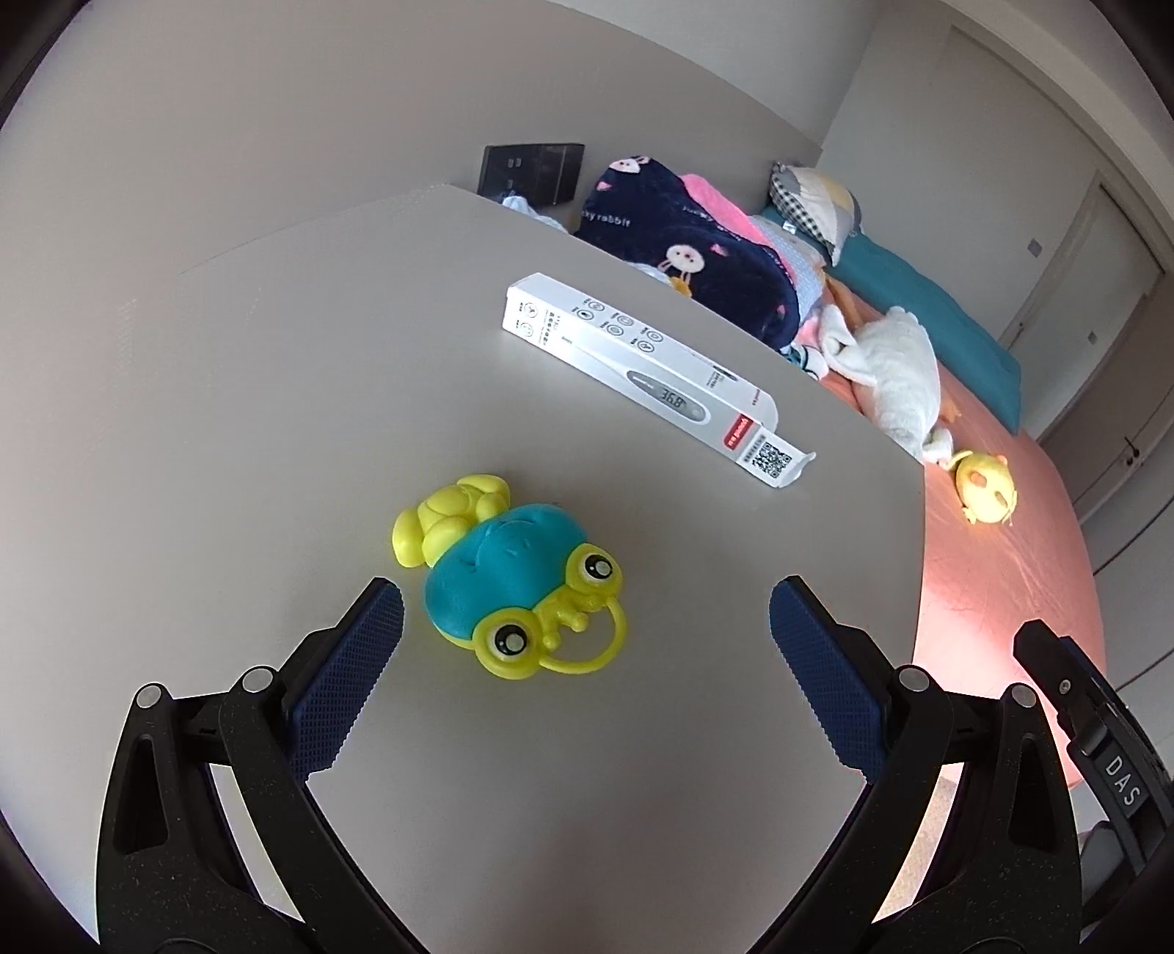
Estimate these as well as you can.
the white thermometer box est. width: 35 millimetres
